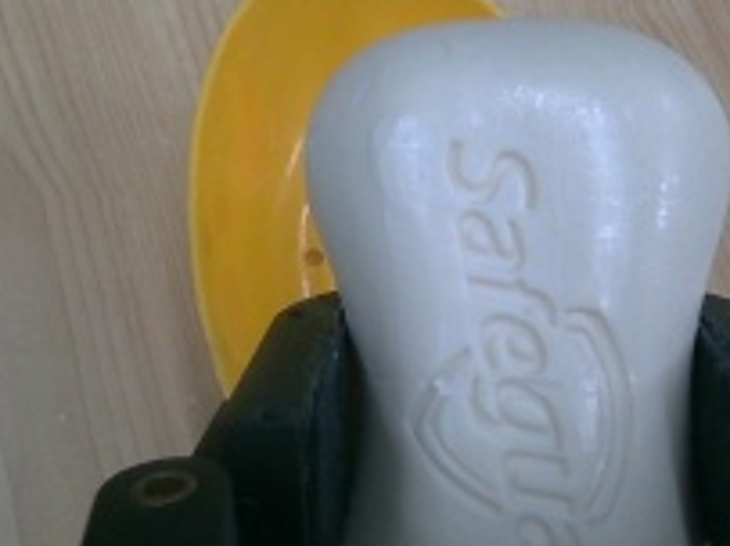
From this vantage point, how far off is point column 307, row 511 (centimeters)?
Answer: 6.8 centimeters, roughly.
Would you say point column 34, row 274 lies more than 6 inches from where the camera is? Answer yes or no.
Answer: yes
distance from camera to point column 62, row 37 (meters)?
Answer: The depth is 0.210 meters.
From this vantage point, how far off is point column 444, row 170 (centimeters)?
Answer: Depth: 6.8 centimeters.
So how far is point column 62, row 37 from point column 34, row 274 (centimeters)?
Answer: I get 6.2 centimeters.
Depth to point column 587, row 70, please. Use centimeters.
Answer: Somewhere near 7.0 centimeters.
